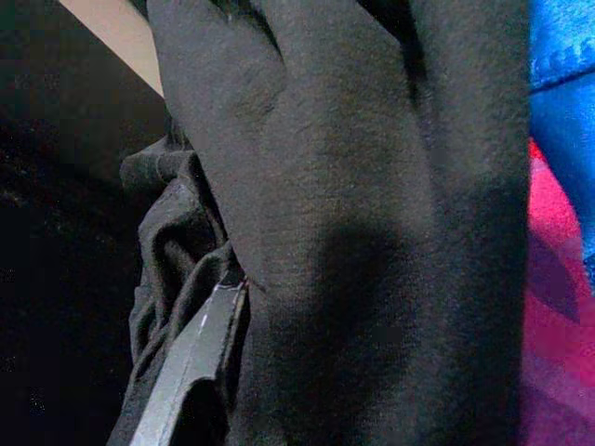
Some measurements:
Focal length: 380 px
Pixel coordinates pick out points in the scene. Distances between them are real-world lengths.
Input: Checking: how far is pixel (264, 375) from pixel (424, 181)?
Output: 2.0 inches
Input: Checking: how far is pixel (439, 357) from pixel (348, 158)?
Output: 1.5 inches
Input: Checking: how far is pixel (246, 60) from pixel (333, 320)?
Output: 2.4 inches
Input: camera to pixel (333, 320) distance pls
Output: 2.6 inches
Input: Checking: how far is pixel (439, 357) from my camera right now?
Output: 2.5 inches
